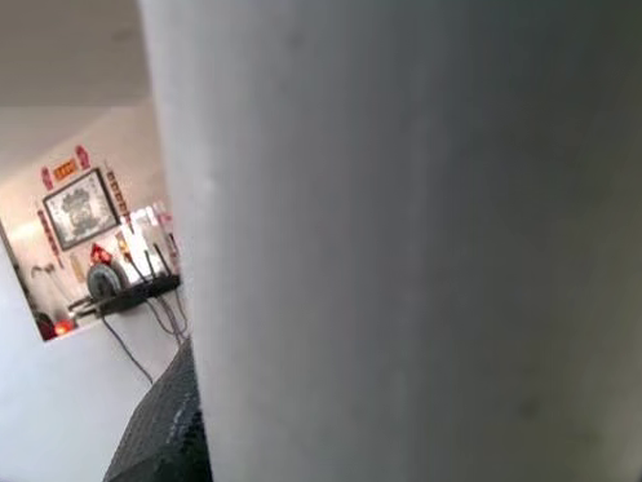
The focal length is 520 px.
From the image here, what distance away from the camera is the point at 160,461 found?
0.061 meters

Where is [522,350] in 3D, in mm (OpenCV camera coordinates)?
(20, 11, 53)

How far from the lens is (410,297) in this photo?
51 millimetres

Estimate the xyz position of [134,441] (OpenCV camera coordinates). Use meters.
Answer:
(-0.023, 0.025, 0.065)

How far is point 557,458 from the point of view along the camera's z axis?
0.059 meters

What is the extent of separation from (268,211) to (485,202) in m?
0.021

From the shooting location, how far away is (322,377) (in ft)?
0.186

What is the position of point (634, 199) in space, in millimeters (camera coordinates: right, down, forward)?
(29, -4, 49)

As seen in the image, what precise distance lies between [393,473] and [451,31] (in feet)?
0.153

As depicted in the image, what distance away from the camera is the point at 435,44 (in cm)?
4.3

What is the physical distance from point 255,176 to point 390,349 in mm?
22

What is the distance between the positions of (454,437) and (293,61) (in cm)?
4.2

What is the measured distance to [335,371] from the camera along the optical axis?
0.056m

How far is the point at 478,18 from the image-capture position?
0.139 feet

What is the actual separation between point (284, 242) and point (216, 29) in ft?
0.070

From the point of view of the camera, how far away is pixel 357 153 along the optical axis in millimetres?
48

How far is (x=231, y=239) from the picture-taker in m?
0.056
